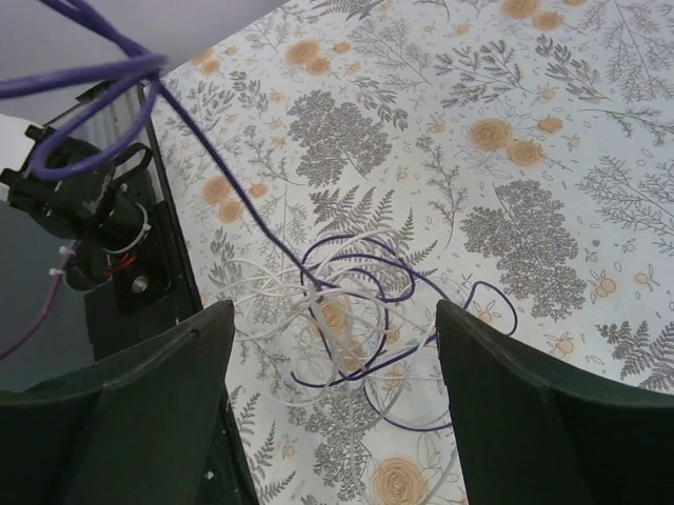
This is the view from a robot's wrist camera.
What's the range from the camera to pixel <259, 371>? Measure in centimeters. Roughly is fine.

Maybe 37 cm.

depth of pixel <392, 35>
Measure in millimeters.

Depth: 506 mm.

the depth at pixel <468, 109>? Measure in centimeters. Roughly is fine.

About 43 cm from the camera.

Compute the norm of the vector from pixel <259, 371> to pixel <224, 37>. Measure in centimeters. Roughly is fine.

Close to 54 cm.

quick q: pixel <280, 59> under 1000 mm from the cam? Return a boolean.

True

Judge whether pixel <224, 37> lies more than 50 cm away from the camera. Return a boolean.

True

